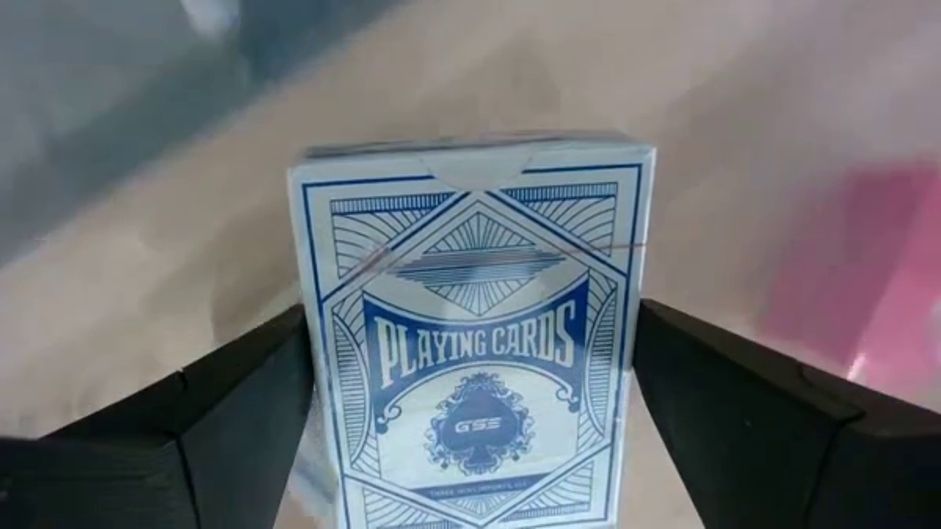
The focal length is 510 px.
I want to know how far the blue-and-white playing card box located at (472, 341) is from the camera.
96 mm.
Relative to my fingertips, how far to the side is the blue-and-white playing card box located at (472, 341)?
Left 4 mm.
